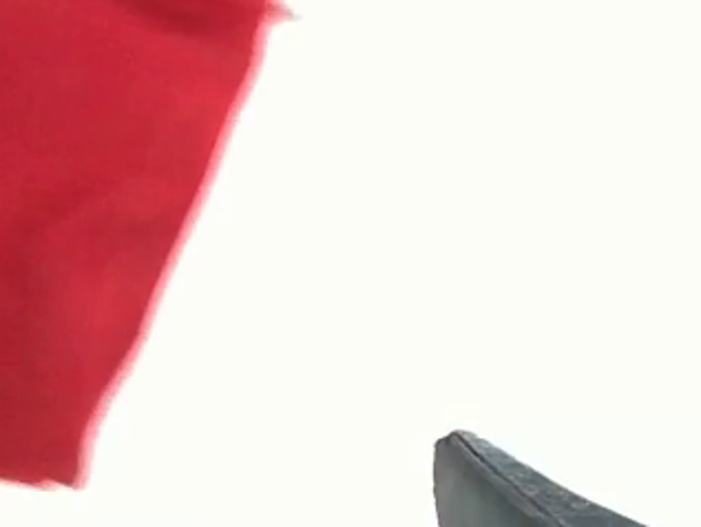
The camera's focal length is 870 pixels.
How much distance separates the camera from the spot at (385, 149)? Roughly 37 centimeters
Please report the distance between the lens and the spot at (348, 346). Roughly 35 centimeters
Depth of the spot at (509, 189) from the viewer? Roughly 40 centimeters
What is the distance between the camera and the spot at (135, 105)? Roughly 30 centimeters
